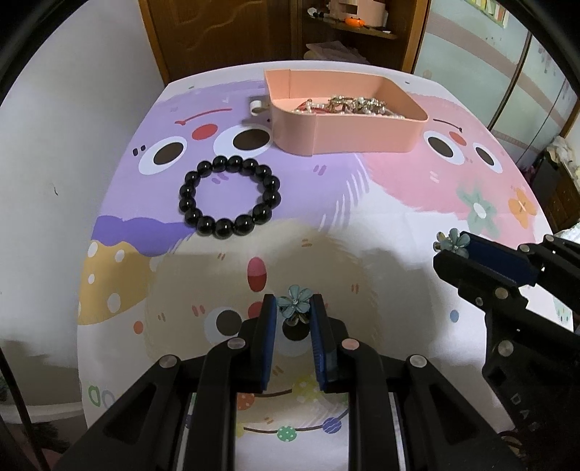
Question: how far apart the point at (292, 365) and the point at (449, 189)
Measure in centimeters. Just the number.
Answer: 23.2

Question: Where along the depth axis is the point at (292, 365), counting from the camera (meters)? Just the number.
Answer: 0.128

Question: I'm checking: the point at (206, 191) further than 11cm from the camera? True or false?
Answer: true

